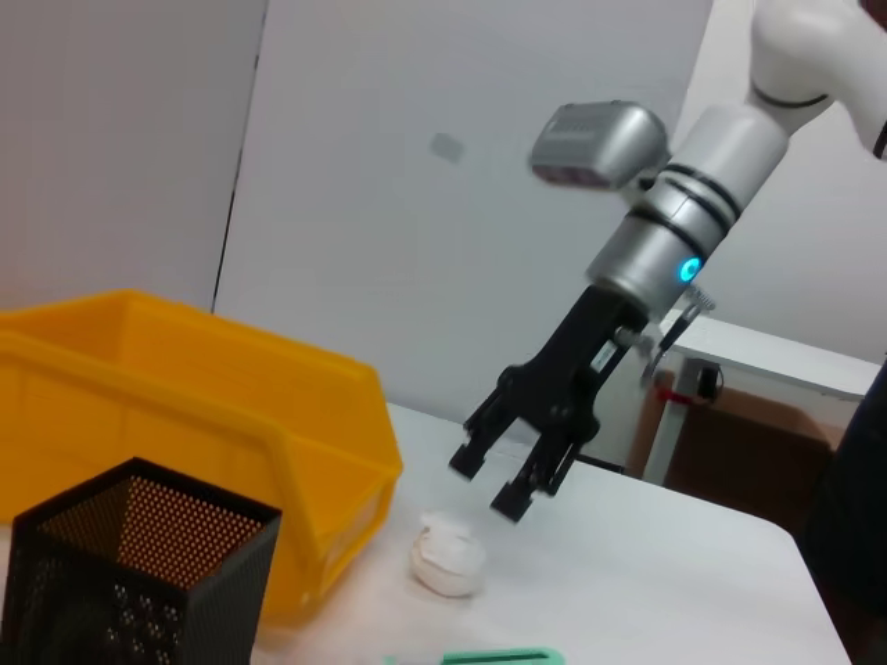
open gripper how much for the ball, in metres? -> 0.045
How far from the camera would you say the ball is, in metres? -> 0.530
